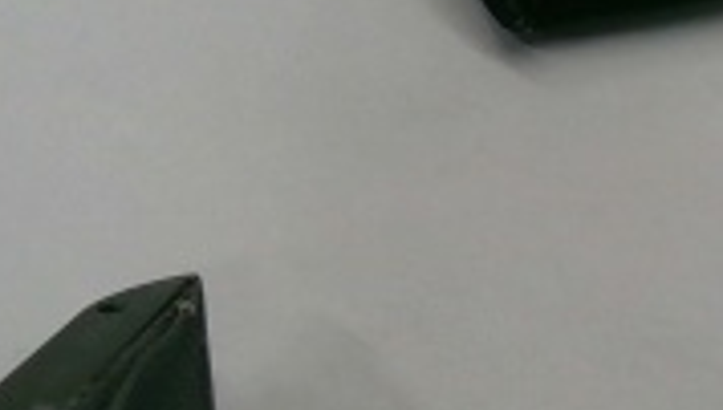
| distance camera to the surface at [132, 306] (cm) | 8.7 |
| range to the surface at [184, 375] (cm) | 8.6 |
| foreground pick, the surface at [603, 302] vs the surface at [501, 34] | surface at [603, 302] |
